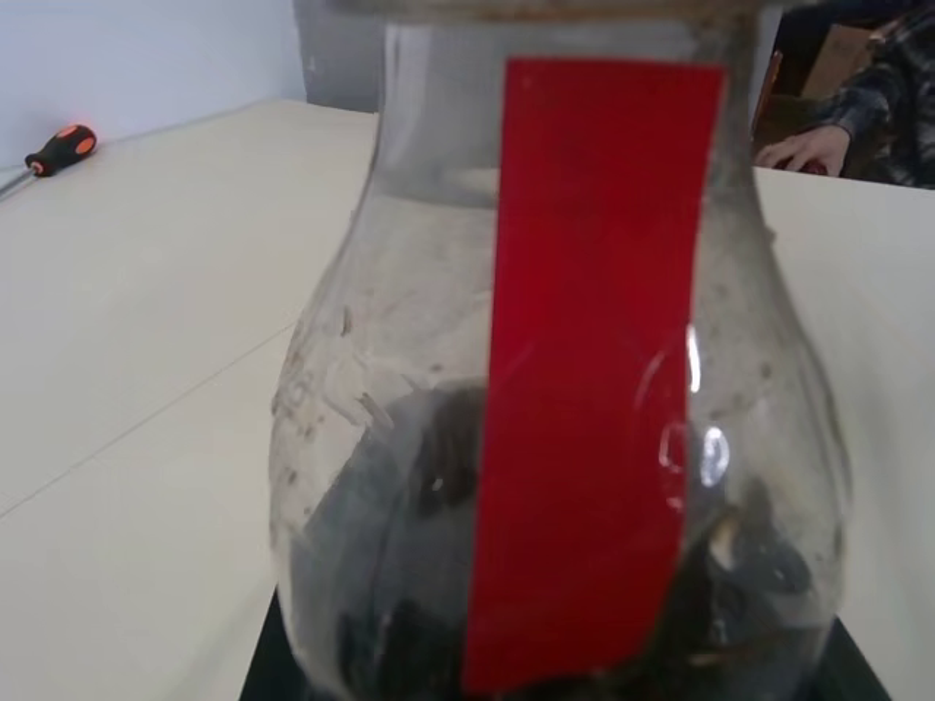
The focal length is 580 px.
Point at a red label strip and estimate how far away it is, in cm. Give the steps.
Location: (592, 365)
Opposite edges: (572, 674), (615, 58)
Span in the image = sqrt((615 - 572)^2 + (674 - 58)^2) = 617 px
Real span: about 6.9 cm
Distance = focal length * real span / span in the image = 580 * 6.9 / 617 = 6.5 cm
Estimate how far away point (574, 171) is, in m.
0.070
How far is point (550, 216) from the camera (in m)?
0.071
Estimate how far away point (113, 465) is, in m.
0.228
